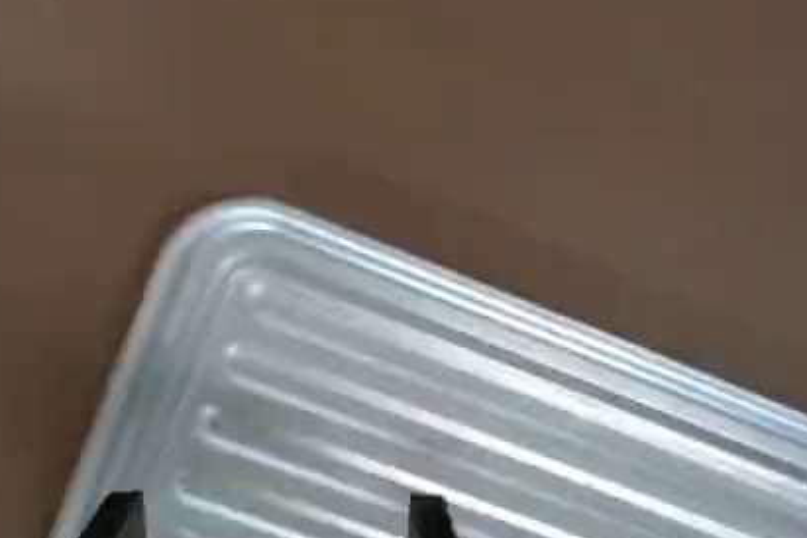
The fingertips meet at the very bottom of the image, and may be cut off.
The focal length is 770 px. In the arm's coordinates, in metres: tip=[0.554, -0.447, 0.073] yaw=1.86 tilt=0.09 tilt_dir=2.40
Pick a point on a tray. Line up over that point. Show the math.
Tray: pixel (313, 376)
Spot straight below the gripper: (278, 427)
Gap right in the picture ≈ 0.011 m
Gap up in the picture ≈ 0.016 m
Picture right, in the arm's axes = (cos(yaw), sin(yaw)) = (cos(1.86), sin(1.86)) = (-0.285, 0.958)
Picture up, in the arm's axes = (-sin(yaw), cos(yaw)) = (-0.958, -0.285)
Move = gap right × picture right + gap up × picture up = 0.011 × (-0.285, 0.958) + 0.016 × (-0.958, -0.285) = (-0.018, 0.006) m
Goal = tip + move = (0.554, -0.447) + (-0.018, 0.006) = (0.536, -0.441) m
Length of the move = √((-0.018)² + 0.006²) = 0.019 m
Already lined up (within 0.02 m)? 0.019 < 0.02, so yes
